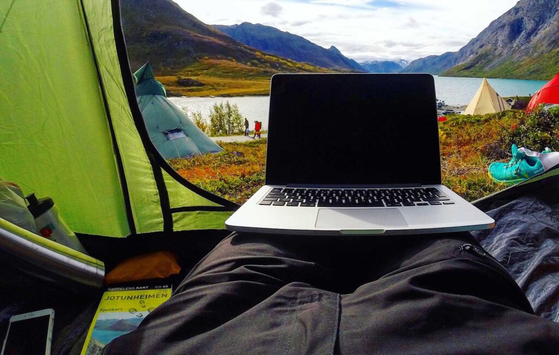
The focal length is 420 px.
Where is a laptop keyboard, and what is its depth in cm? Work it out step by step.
Location: (356, 197)
Edges: (261, 201), (454, 203)
Size in the image = sqrt((454 - 261)^2 + (203 - 201)^2) = 193 px
Physical size: about 27.0 cm
Distance = focal length * physical size / size in the image = 420 * 27.0 / 193 = 58.8 cm
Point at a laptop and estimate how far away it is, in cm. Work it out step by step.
Location: (355, 161)
Edges: (268, 151), (493, 221)
Size in the image = sqrt((493 - 268)^2 + (221 - 151)^2) = 236 px
Physical size: about 35.3 cm
Distance = focal length * physical size / size in the image = 420 * 35.3 / 236 = 62.8 cm
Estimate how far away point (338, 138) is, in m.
0.639
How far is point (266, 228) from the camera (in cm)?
50.6
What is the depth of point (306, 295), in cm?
42.5
